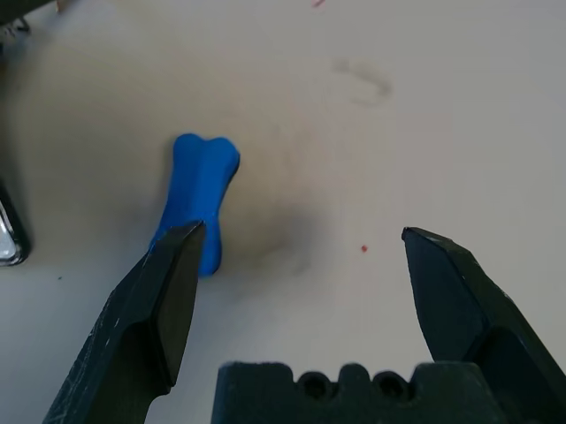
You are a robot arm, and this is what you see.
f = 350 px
Input: What depth would a depth sensor at the camera report for the eraser at <198, 198>?
Output: Roughly 19.3 cm
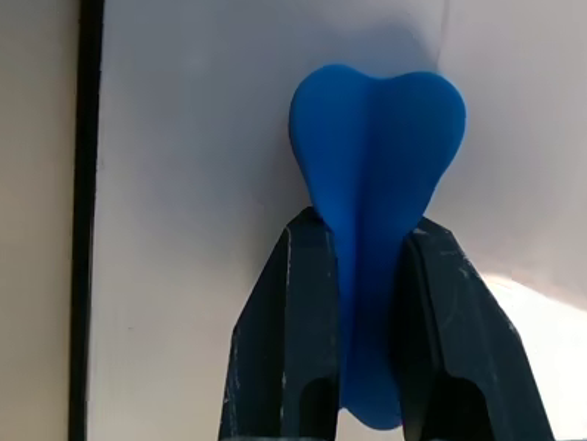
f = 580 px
Input: What depth would a depth sensor at the camera report for the blue eraser at <375, 152>?
Output: Roughly 11.2 cm
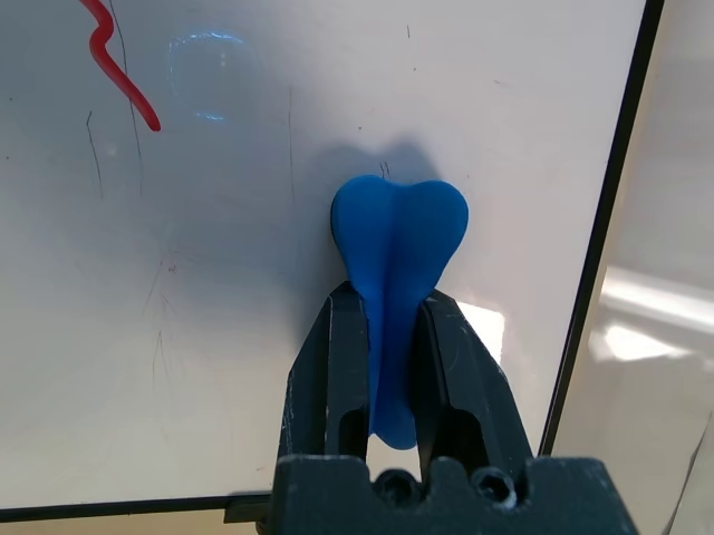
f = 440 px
Input: What depth would a depth sensor at the camera report for the small bright blue eraser at <399, 251>?
Output: Roughly 11.2 cm
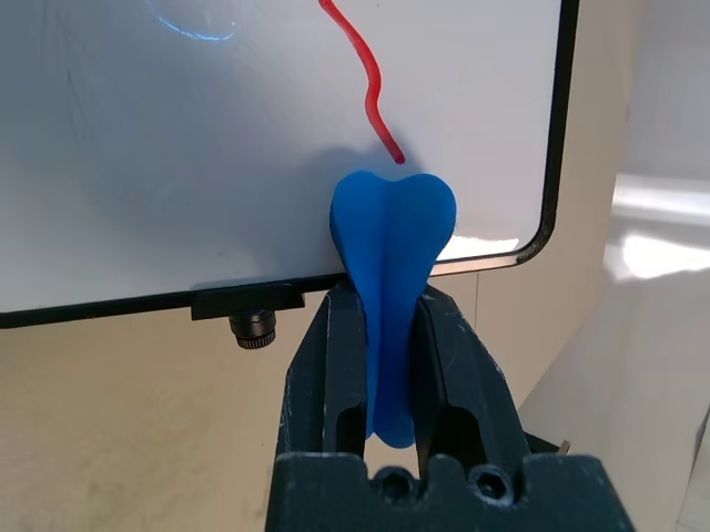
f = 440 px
Input: What depth would a depth sensor at the camera report for the blue eraser at <394, 249>?
Output: Roughly 11.2 cm
